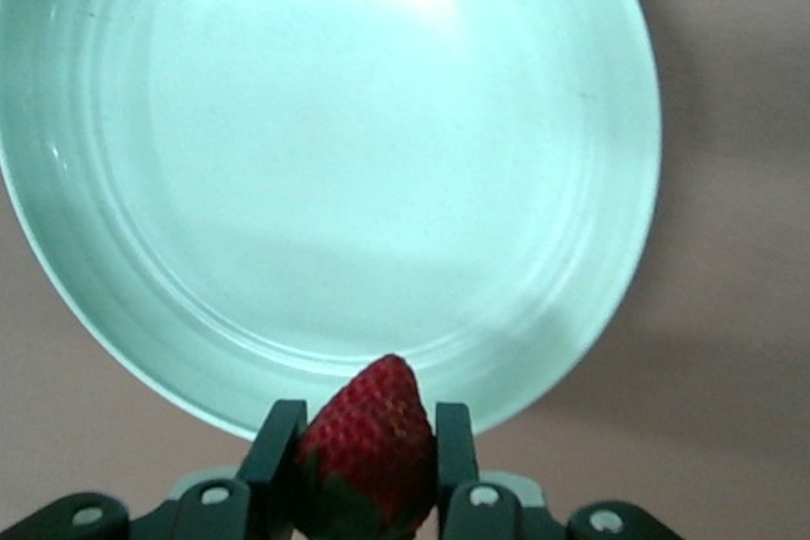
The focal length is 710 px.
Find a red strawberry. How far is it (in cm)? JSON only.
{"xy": [365, 457], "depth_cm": 13.2}
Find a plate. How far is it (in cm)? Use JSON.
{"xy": [325, 86], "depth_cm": 21.1}
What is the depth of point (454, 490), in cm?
12.1
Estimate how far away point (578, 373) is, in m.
0.220
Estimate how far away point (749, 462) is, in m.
0.213
